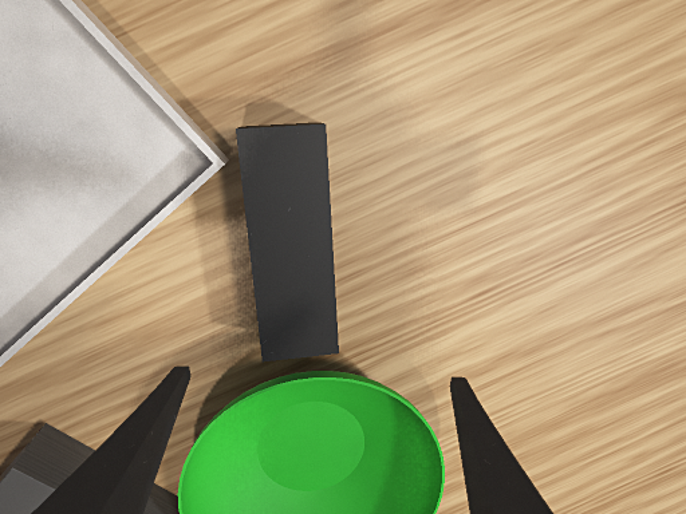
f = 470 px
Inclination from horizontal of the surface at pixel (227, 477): 33°
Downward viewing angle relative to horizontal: 71°
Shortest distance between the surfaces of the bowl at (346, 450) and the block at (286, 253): 1.0 cm
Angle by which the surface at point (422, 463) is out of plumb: 39°
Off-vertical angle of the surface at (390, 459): 59°
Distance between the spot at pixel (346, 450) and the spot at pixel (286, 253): 16.6 cm
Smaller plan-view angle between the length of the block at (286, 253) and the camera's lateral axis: 87°
